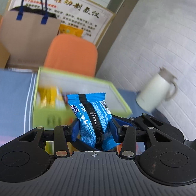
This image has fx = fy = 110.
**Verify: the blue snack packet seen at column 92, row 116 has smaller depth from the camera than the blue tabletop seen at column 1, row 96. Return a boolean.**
True

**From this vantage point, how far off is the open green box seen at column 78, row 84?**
39.8cm.

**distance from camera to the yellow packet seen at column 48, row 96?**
30.7cm.

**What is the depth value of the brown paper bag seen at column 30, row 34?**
55.2cm.

